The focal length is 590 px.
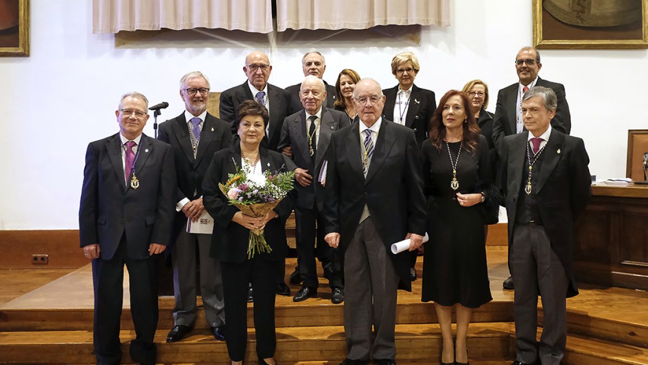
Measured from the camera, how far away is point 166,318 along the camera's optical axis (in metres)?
4.10

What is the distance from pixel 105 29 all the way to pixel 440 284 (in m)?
4.42

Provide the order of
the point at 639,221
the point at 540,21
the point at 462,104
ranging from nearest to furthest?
the point at 462,104 < the point at 639,221 < the point at 540,21

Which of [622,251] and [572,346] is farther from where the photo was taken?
[622,251]

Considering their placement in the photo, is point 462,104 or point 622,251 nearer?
point 462,104

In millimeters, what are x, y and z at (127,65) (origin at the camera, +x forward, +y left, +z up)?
(6176, 2070, 1236)

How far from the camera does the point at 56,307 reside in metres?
4.18

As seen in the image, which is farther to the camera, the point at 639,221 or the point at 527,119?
the point at 639,221

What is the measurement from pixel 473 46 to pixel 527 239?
3.39 meters

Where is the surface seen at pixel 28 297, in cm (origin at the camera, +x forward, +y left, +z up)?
(450, 227, -88)

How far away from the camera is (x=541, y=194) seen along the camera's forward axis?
3.37 meters

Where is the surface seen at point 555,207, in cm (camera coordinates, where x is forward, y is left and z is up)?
(336, -133, -15)

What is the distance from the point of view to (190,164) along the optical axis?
3811 millimetres

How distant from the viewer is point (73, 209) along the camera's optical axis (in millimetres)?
6254

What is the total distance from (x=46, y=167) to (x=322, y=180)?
12.9ft

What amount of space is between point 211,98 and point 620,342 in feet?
14.2

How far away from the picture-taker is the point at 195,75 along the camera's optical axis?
3.79 metres

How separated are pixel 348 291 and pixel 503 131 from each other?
1847 millimetres

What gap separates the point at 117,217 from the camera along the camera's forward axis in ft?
11.4

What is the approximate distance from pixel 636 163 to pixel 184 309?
184 inches

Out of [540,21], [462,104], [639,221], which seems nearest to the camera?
[462,104]

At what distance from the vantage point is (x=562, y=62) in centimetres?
624

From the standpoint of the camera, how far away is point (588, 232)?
4.65 meters
